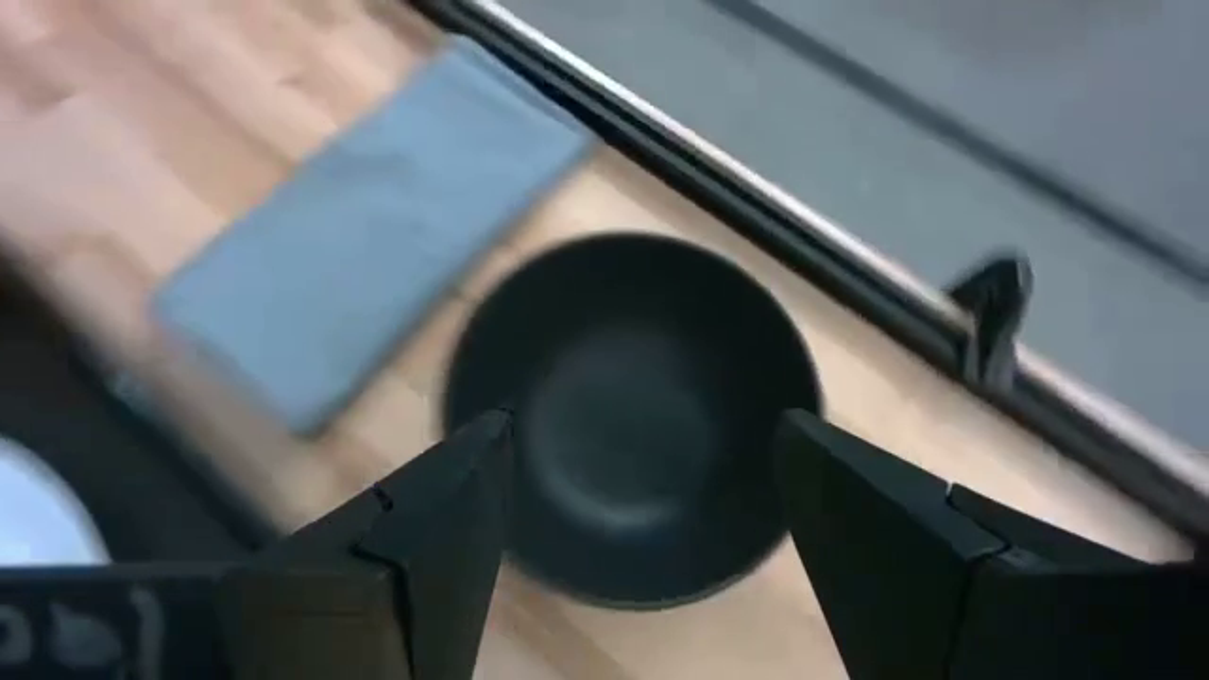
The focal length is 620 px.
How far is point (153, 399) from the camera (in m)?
0.298
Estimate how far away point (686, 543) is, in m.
0.255
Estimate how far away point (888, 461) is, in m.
0.084
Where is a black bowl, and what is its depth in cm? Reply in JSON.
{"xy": [633, 444], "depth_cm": 28.9}
